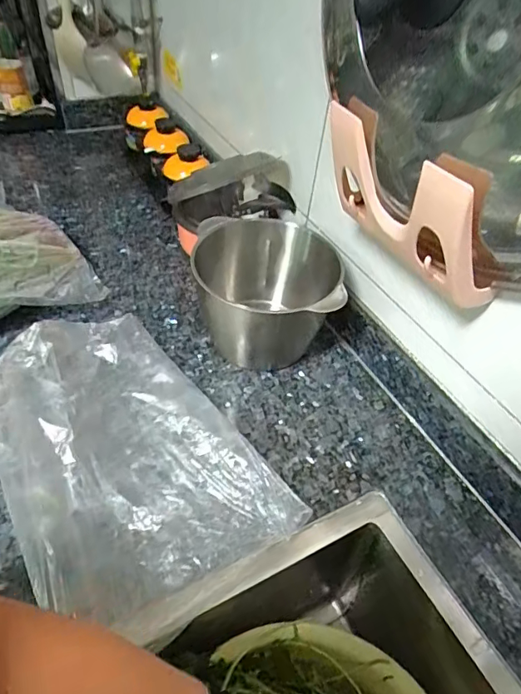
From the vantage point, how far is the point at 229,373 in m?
0.631

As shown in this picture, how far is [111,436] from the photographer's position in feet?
1.791

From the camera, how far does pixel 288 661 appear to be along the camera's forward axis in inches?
19.86

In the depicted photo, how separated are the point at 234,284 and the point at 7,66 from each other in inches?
30.44

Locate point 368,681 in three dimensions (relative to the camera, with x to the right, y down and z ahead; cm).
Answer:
(11.3, 35.3, 50.2)

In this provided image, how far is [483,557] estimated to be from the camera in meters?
0.496

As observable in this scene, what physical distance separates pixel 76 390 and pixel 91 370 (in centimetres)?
4.7

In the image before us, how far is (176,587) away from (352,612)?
0.297m

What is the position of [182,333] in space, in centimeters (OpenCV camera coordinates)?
(-11.1, -2.0, 67.8)

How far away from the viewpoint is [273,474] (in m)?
0.510

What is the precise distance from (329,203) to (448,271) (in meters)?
0.288

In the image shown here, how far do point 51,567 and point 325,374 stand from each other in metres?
0.389

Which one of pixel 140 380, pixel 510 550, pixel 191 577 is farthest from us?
pixel 140 380

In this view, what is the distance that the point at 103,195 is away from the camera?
2.976ft

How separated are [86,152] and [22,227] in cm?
47.0

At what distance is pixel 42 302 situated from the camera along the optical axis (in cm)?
63.9

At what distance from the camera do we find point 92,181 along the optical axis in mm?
982

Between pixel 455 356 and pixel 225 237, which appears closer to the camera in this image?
pixel 455 356

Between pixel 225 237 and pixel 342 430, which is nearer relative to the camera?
pixel 342 430

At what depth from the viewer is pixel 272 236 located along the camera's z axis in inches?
25.77

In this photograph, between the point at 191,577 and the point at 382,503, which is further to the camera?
the point at 382,503

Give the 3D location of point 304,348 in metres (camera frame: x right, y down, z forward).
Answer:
(0.058, 0.002, 0.635)

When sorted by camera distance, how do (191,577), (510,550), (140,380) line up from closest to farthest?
(191,577) → (510,550) → (140,380)
